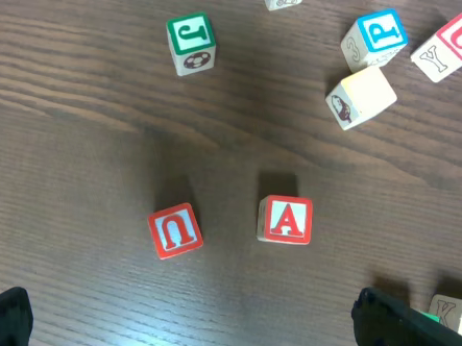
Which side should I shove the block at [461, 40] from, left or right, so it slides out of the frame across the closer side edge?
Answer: left
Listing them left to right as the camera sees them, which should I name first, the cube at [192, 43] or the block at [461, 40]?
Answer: the cube
